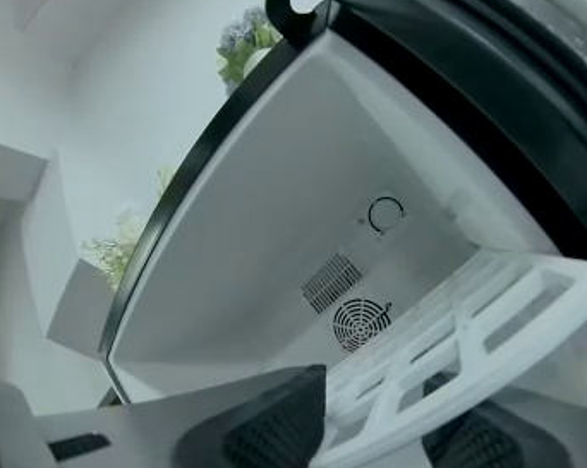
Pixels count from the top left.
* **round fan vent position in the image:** (361, 323)
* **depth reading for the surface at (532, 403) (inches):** 1.9
